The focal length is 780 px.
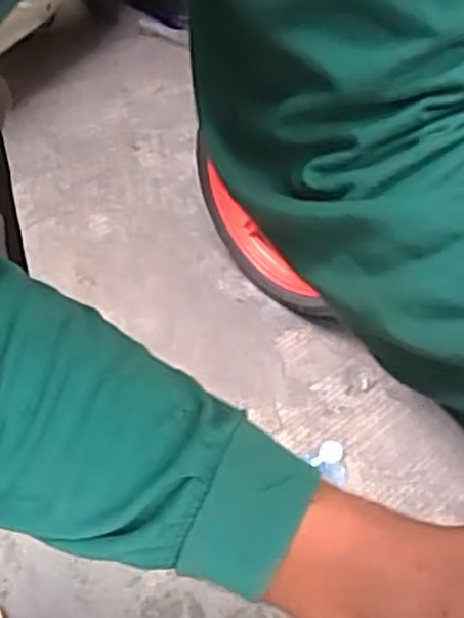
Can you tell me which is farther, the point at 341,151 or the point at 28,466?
the point at 341,151

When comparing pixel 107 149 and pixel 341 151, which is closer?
pixel 341 151

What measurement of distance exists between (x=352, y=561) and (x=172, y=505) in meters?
0.069

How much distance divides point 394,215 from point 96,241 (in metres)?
1.651

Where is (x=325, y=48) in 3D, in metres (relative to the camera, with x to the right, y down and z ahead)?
(0.034, -0.098, 0.306)

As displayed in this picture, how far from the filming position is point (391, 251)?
313mm

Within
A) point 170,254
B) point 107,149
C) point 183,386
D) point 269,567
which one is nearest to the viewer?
point 269,567

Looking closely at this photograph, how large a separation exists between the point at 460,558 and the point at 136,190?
6.183 ft

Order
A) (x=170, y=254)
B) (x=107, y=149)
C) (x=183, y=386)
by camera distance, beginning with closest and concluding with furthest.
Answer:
(x=183, y=386) < (x=170, y=254) < (x=107, y=149)

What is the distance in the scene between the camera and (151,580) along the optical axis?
1267 mm

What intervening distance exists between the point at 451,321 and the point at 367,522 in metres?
0.080

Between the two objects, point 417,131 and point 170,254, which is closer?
point 417,131

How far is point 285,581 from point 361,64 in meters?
0.198

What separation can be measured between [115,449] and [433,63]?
19.3 cm

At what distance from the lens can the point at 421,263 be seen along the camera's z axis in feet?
0.995

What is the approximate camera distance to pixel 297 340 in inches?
69.01

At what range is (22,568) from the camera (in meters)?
1.237

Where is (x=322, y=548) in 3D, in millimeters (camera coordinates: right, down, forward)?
(34, 90, 291)

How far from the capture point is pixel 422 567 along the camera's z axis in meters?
0.272

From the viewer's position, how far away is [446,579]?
0.264m

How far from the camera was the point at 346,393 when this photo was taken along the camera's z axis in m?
1.670

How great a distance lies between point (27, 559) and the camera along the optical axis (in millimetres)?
1252

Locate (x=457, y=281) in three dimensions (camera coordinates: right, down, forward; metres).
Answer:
(0.081, -0.009, 0.294)
